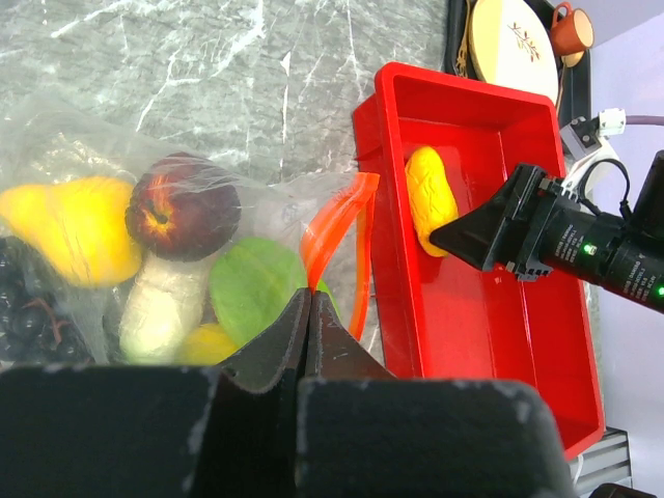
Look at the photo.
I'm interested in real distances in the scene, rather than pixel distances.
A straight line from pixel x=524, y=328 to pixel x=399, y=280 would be 284 millimeters long.
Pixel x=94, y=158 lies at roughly 306 millimeters from the camera.
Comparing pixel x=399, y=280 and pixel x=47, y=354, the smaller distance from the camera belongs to pixel x=47, y=354.
